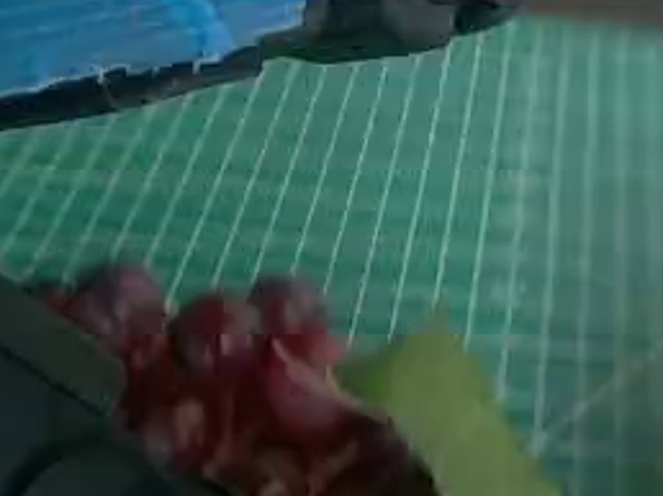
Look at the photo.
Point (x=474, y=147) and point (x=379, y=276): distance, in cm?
6.4cm
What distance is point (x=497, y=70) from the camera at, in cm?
34.6cm
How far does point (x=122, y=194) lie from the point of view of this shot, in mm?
292mm
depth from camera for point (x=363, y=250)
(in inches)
11.1in
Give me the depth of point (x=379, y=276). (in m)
0.276m
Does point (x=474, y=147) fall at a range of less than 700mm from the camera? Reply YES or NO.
YES
